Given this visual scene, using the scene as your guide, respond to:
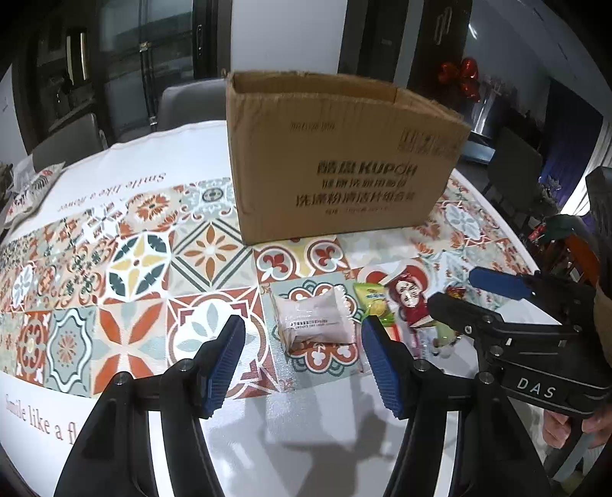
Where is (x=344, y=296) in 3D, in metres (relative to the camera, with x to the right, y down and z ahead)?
(0.035, 0.031, 0.195)

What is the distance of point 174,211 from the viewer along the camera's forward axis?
26.5 cm

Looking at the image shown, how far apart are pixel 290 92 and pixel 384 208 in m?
0.181

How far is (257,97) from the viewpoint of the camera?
0.121 metres

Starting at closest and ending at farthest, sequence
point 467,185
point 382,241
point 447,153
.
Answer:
point 447,153, point 382,241, point 467,185

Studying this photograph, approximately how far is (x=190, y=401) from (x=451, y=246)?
317mm

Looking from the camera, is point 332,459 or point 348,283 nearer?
point 332,459

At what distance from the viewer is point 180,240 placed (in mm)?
236

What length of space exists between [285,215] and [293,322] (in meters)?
0.100

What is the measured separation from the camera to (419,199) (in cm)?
23.7

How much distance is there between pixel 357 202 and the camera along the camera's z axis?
0.721 ft

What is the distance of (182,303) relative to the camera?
191 mm

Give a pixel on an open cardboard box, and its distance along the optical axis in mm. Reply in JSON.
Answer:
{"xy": [340, 164], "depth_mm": 180}

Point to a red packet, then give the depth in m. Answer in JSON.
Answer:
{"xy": [407, 302], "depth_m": 0.193}

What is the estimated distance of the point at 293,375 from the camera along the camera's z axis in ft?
0.536

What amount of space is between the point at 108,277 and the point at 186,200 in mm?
144

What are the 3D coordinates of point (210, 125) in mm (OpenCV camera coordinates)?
(-219, -318, 459)

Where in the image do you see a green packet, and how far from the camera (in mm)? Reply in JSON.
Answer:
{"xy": [373, 300], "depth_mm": 195}

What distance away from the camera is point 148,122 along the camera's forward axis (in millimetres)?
1025

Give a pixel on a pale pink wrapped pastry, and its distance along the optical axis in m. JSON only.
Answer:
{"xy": [314, 321], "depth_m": 0.168}

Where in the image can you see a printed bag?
[33, 191]

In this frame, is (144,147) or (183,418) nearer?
(183,418)
